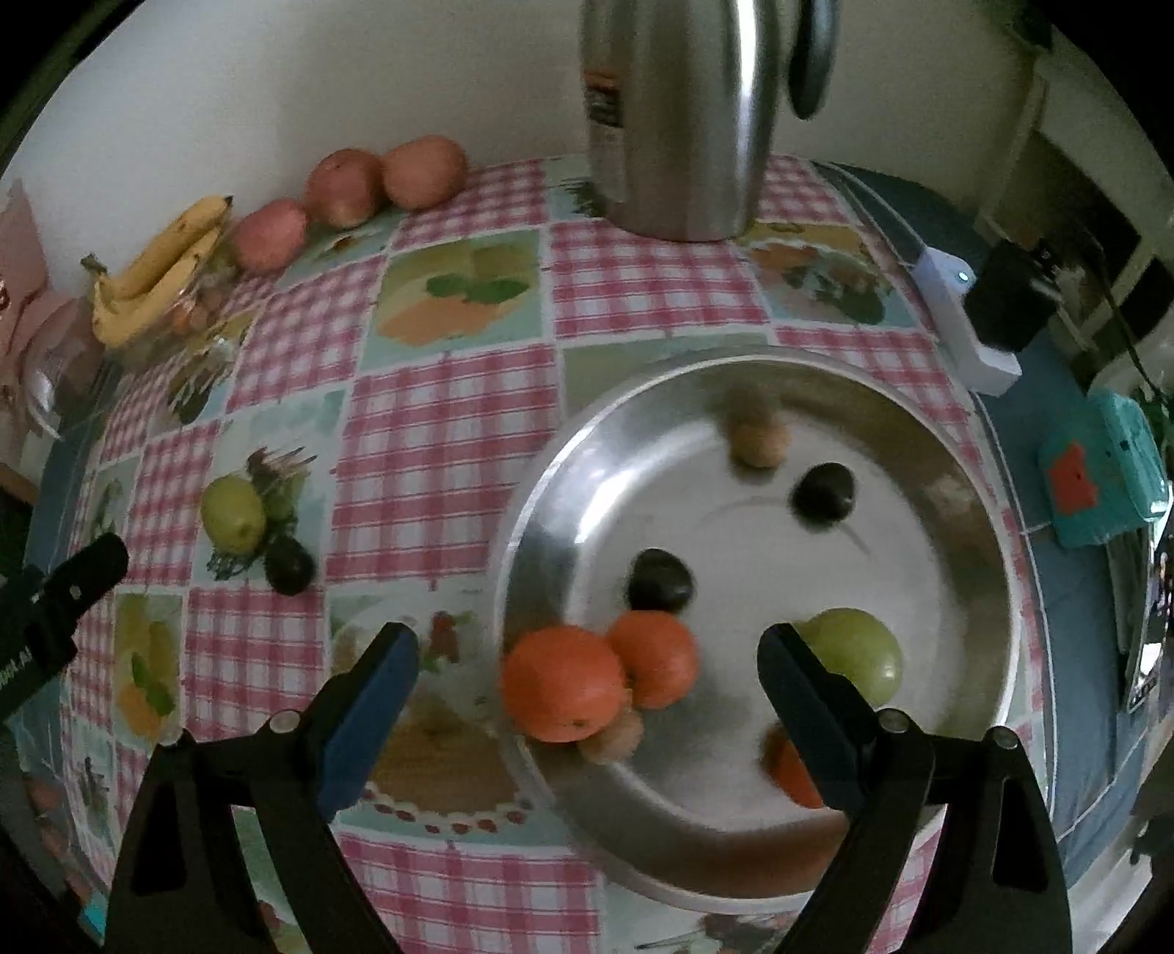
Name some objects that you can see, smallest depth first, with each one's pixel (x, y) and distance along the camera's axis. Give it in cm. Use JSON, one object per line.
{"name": "orange fruit", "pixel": [559, 683], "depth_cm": 12.2}
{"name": "green fruit", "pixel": [854, 644], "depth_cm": 13.2}
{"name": "orange fruit", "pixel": [784, 765], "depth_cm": 13.3}
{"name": "large metal bowl", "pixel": [693, 820], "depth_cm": 14.1}
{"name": "orange fruit", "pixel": [658, 654], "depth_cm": 14.1}
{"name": "black round fruit", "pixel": [658, 580], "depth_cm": 16.1}
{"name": "black round fruit", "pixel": [824, 497], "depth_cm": 17.3}
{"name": "black round fruit", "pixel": [290, 569], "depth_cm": 17.7}
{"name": "green fruit", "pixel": [232, 514], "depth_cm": 17.8}
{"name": "green fruit", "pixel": [281, 500], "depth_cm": 21.1}

